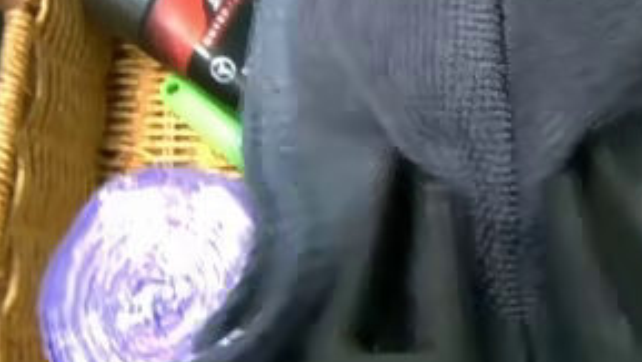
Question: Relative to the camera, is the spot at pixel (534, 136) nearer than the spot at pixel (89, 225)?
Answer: yep

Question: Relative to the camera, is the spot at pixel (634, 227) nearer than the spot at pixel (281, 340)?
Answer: yep

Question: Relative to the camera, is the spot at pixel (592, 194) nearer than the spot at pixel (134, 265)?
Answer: yep

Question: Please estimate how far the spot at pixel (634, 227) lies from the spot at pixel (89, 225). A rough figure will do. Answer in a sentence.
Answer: The spot at pixel (89, 225) lies at a distance from the spot at pixel (634, 227) of about 13 centimeters.

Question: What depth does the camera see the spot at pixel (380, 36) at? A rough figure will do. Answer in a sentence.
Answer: The spot at pixel (380, 36) appears at a camera distance of 10 centimeters.

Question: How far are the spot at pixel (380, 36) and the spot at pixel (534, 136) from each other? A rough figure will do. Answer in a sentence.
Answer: Taking depth into account, the spot at pixel (380, 36) and the spot at pixel (534, 136) are 3 centimeters apart.

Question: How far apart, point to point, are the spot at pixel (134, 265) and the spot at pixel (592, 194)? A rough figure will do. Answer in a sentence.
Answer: The straight-line distance between the spot at pixel (134, 265) and the spot at pixel (592, 194) is 11 centimeters.

